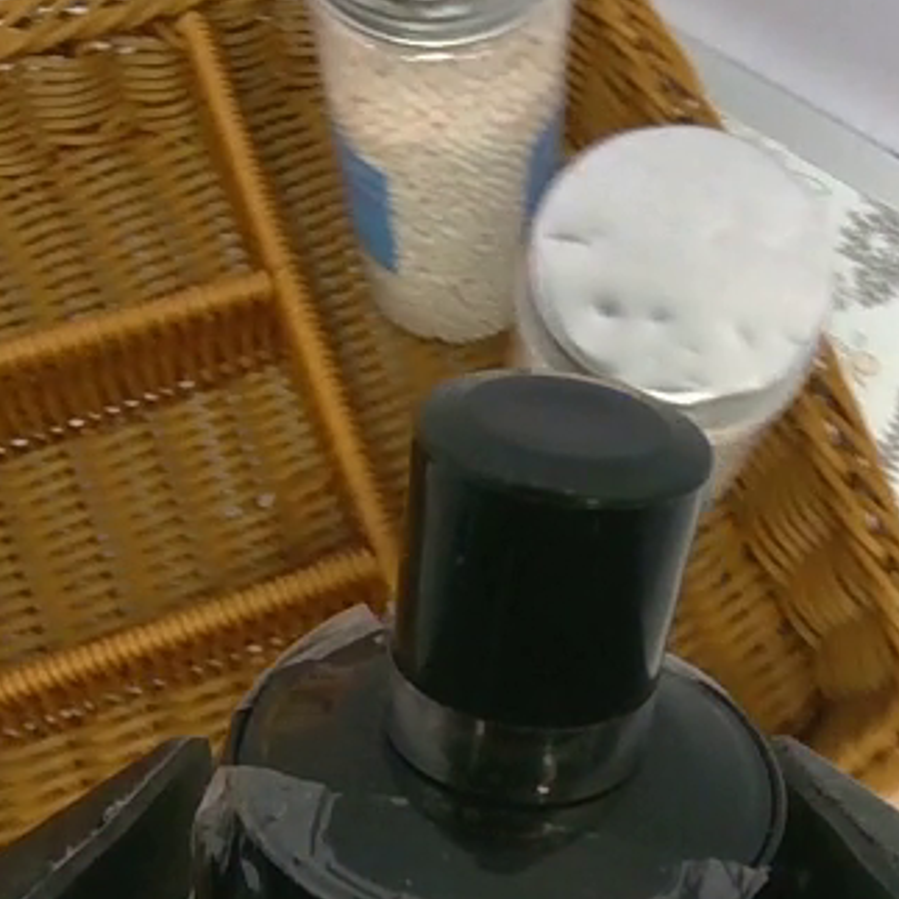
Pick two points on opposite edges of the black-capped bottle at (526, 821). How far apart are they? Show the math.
Real span ~ 5.3 cm
Opposite edges: (201, 821), (783, 821)
Span in pixels = 783 - 201 = 582 px
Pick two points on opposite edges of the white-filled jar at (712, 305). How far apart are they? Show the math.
Real span ~ 5.7 cm
Opposite edges: (549, 195), (808, 370)
Span in pixels = sqrt((808 - 549)**2 + (370 - 195)**2) = 313 px
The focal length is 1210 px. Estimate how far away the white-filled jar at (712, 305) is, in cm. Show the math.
Depth = focal length * real span / span in pixels = 1210 * 5.7 / 313 = 22.0 cm
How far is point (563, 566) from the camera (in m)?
0.093
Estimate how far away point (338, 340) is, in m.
0.372
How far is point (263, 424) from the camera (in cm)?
36.5
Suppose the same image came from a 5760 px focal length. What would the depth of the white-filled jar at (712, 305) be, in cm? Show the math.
Depth = focal length * real span / span in pixels = 5760 * 5.7 / 313 = 104.9 cm
